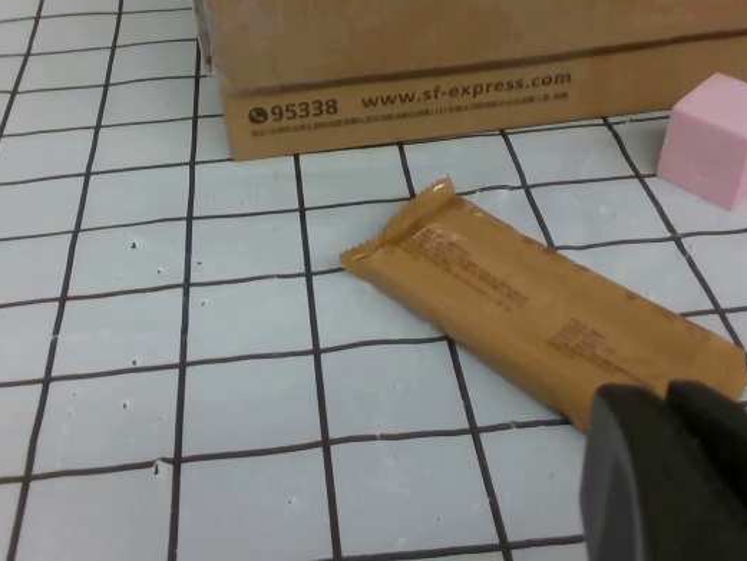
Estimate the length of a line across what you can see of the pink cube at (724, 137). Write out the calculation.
Actual size ≈ 5.1 cm
Opposite edges: (702, 197), (745, 82)
Apparent size = √((745 - 702)² + (197 - 82)²) = 123 px
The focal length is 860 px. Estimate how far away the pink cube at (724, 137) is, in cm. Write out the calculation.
Depth = focal length × actual size / apparent size = 860 × 5.1 / 123 = 35.7 cm
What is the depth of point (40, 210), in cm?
39.0
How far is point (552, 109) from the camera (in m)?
0.403
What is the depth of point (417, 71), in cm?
37.7
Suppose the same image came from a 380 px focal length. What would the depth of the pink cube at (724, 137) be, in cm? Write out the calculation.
Depth = focal length × actual size / apparent size = 380 × 5.1 / 123 = 15.8 cm
